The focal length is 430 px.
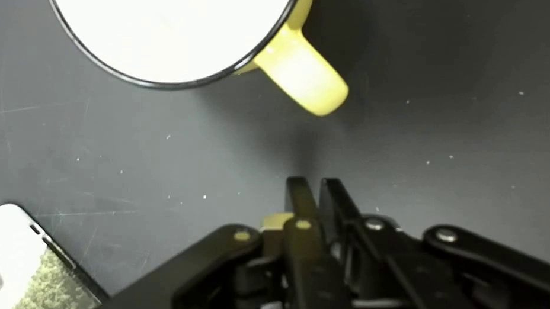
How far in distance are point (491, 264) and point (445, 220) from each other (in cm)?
12.2

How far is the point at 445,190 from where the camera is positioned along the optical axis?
0.227 meters

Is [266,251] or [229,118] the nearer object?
[266,251]

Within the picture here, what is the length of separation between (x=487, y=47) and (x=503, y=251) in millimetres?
127

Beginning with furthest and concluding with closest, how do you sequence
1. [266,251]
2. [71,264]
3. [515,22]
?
[71,264] → [515,22] → [266,251]

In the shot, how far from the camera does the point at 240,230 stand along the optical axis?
0.120m

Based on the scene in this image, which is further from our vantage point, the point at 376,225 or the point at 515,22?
the point at 515,22

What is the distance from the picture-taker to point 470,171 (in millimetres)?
224

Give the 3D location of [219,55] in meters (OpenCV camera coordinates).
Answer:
(-0.019, -0.033, 0.145)

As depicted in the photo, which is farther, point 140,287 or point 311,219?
point 311,219

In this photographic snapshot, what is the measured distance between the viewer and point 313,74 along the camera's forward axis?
0.521ft

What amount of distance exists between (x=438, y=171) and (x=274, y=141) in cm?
8.4

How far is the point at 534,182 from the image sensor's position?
22.0cm

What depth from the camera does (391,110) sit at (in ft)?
0.733

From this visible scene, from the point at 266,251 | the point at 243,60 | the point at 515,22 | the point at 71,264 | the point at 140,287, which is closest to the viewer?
the point at 140,287

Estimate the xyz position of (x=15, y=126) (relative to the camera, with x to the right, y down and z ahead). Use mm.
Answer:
(-161, -17, 257)

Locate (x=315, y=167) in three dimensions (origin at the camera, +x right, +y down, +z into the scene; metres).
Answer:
(0.021, 0.007, 0.234)

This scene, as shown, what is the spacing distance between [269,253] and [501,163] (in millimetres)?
150

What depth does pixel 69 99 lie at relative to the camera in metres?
0.248

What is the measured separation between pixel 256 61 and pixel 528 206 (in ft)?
0.518

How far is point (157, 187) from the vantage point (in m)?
0.250

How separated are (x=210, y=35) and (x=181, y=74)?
0.017 metres

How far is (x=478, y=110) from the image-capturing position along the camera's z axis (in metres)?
0.218
